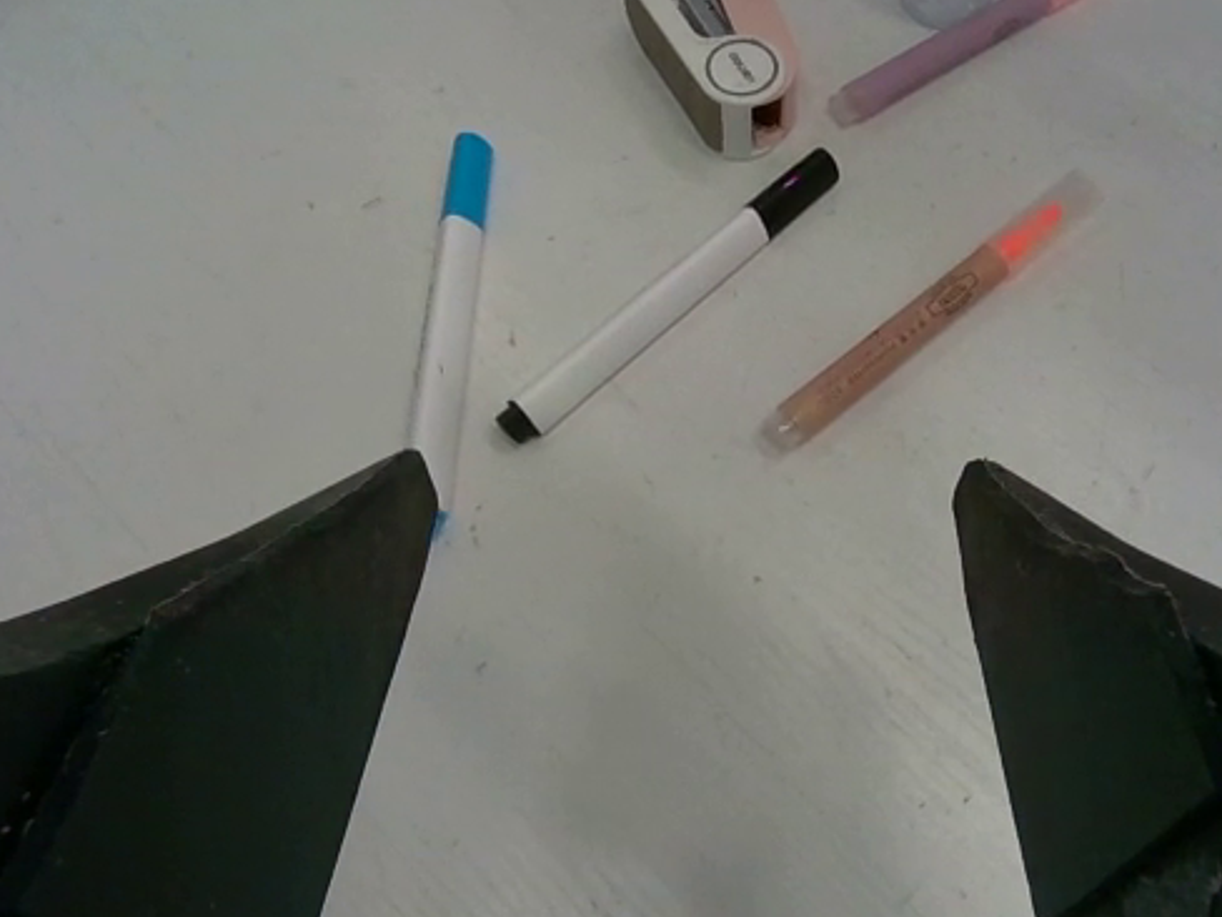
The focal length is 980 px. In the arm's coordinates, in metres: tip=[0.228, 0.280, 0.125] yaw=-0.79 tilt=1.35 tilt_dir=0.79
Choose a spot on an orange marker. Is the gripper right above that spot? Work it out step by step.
Orange marker: at (995, 261)
Spot straight below the gripper: (725, 630)
Gap right in the image: about 0.075 m
Gap up in the image: about 0.098 m
Image right, in the arm's axes = (cos(yaw), sin(yaw)) = (cos(-0.79), sin(-0.79)) = (0.704, -0.710)
Image up, in the arm's axes = (-sin(yaw), cos(yaw)) = (0.710, 0.704)
Move = gap right * image right + gap up * image up = 0.075 * (0.704, -0.710) + 0.098 * (0.710, 0.704) = (0.122, 0.016) m
Target = tip + move = (0.228, 0.280) + (0.122, 0.016) = (0.350, 0.296) m
Distance to move = sqrt(0.122^2 + 0.016^2) = 0.123 m
Lined up (within 0.02 m)? 0.123 >= 0.02, so no
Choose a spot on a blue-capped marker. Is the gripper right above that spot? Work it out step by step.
Blue-capped marker: at (456, 279)
Spot straight below the gripper: (725, 630)
Gap right in the image: about -0.078 m
Gap up in the image: about 0.098 m
Image right, in the arm's axes = (cos(yaw), sin(yaw)) = (cos(-0.79), sin(-0.79)) = (0.704, -0.710)
Image up, in the arm's axes = (-sin(yaw), cos(yaw)) = (0.710, 0.704)
Move = gap right * image right + gap up * image up = -0.078 * (0.704, -0.710) + 0.098 * (0.710, 0.704) = (0.015, 0.124) m
Target = tip + move = (0.228, 0.280) + (0.015, 0.124) = (0.243, 0.404) m
Distance to move = sqrt(0.015^2 + 0.124^2) = 0.125 m
Lined up (within 0.02 m)? 0.125 >= 0.02, so no
